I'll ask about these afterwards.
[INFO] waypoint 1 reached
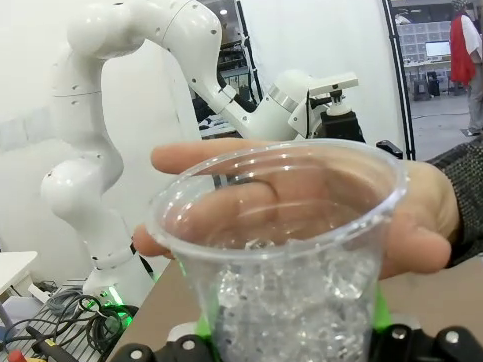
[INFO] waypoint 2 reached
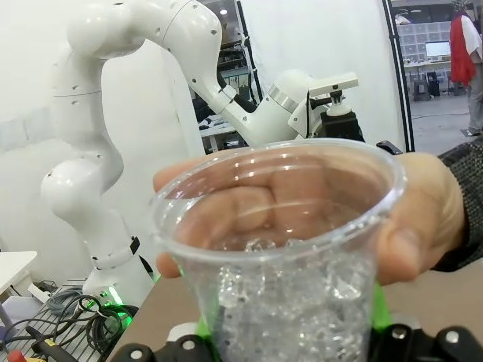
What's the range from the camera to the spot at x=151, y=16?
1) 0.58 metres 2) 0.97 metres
1
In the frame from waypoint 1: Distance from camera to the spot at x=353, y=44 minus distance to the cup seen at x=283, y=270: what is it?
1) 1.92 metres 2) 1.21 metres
1
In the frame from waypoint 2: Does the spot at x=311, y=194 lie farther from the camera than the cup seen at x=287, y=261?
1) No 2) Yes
2
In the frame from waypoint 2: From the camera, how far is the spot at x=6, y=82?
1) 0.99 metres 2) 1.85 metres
2
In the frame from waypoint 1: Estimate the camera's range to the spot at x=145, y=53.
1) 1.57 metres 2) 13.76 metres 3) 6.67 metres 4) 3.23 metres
1
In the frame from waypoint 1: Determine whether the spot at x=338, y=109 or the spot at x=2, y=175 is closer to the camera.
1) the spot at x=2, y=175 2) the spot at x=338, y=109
2
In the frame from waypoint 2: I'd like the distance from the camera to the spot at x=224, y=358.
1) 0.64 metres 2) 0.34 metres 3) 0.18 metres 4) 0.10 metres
4
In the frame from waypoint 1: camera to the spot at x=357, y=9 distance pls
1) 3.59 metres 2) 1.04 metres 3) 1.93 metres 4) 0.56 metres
3
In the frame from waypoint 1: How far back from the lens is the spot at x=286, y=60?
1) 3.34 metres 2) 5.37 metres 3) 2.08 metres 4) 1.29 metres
3
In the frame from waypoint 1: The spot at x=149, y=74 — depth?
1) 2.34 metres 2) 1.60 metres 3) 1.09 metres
2
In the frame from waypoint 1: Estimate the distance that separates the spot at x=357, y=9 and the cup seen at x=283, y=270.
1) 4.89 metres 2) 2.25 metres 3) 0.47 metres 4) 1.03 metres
2
